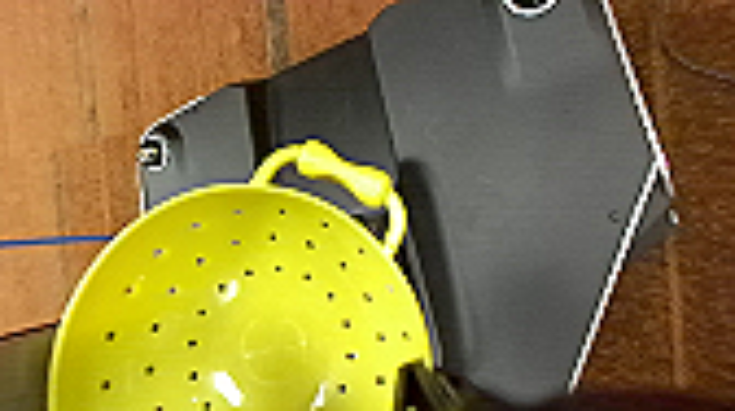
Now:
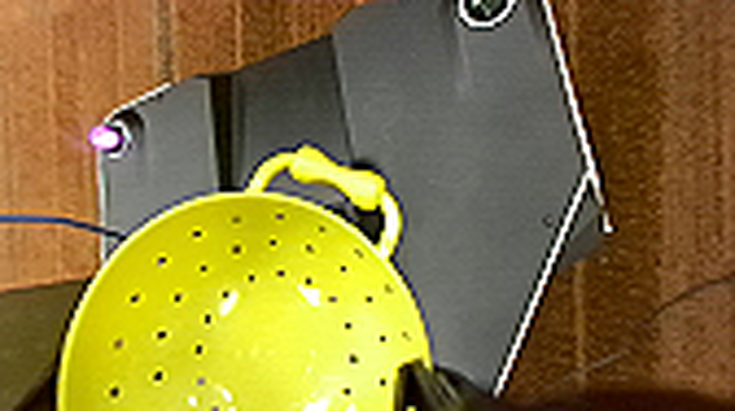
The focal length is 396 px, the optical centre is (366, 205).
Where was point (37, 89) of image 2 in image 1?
[93, 211]
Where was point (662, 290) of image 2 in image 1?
out of view
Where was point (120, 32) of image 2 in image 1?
hidden
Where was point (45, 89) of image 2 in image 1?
[102, 212]
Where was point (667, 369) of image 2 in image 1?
out of view
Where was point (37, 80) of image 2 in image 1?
[93, 203]
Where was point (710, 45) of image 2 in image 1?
out of view
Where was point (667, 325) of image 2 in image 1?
out of view
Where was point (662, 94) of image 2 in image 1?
out of view
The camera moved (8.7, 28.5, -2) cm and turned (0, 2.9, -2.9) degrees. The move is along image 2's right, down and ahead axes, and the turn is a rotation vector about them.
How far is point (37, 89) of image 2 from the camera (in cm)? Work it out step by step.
Same point in image 1: (93, 211)
Lens distortion: small
With the camera's turn undone = (93, 211) rotated by (0, -2.9, 2.9) degrees = (62, 196)
Parallax in y = 196 - 89 = 107 px
Pixels from centre = 196 - 205 = -9 px
Depth = (focal length · move down - pixels from centre · move ahead) / parallax = (396 · 28.5 - (-9) · (-2)) / 107 = (11286 - 18) / 107 = 11268 / 107 = 105.3 cm
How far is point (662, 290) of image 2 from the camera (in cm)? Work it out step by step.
Same point in image 1: out of view, so can't triangulate
Depth by eye ≈ 57.8 cm
